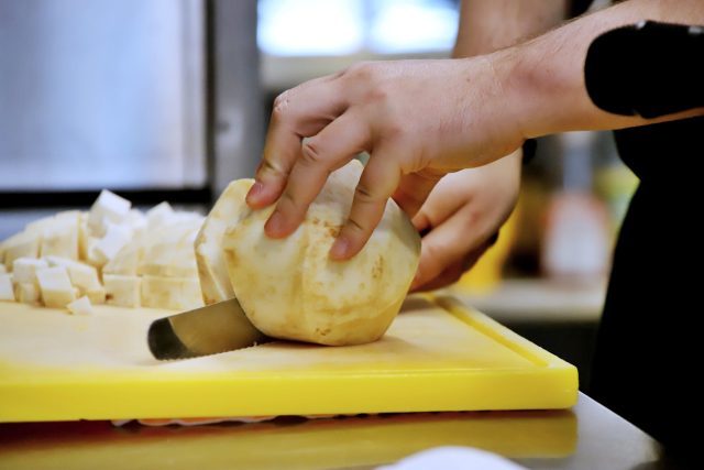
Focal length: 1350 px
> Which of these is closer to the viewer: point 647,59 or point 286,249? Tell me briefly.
For point 647,59 versus point 286,249, closer to the camera is point 647,59.
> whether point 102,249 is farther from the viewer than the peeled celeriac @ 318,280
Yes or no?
Yes.
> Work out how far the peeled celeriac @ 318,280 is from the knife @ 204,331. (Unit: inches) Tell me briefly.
The actual distance between the peeled celeriac @ 318,280 and the knife @ 204,331 is close to 3.0 inches.
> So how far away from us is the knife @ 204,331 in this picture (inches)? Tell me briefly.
Relative to the camera, the knife @ 204,331 sits at a depth of 31.8 inches.
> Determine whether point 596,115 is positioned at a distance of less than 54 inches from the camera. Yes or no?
Yes.
